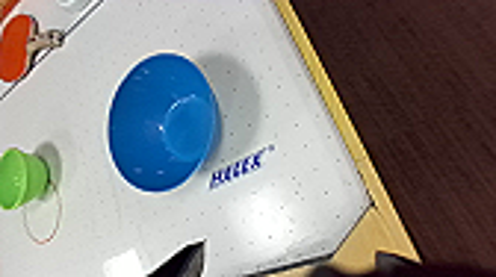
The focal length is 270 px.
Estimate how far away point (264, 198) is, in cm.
30.8
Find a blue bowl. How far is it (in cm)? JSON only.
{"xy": [163, 113], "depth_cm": 37.1}
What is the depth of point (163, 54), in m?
0.30
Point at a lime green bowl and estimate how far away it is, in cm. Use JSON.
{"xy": [22, 166], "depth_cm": 48.4}
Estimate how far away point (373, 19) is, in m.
0.97
